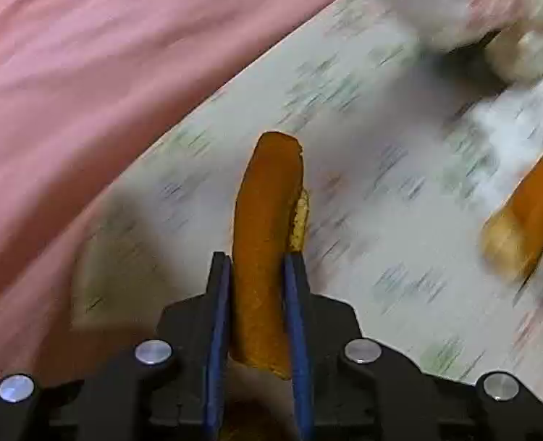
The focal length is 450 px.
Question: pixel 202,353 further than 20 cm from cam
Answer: no

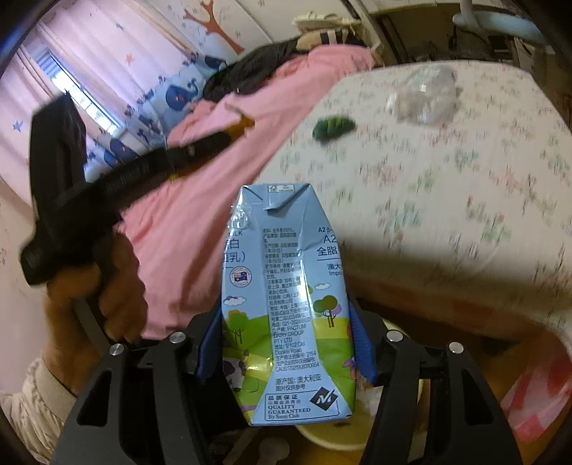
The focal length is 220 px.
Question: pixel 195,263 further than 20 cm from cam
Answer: yes

